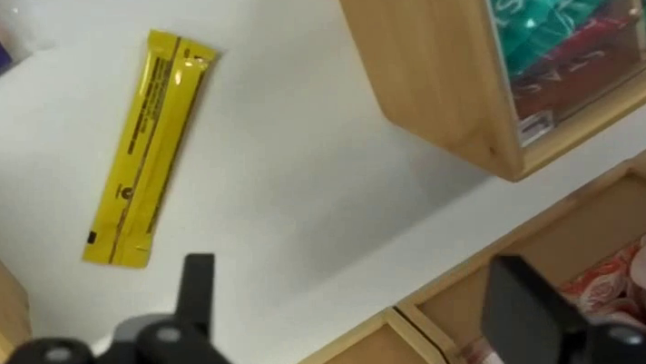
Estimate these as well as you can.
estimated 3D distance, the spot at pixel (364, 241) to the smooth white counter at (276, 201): 59 mm
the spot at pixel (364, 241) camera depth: 360 mm
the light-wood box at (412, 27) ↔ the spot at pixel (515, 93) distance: 44 mm
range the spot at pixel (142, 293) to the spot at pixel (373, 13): 166 mm
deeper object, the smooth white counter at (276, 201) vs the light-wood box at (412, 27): the smooth white counter
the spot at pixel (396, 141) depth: 346 mm
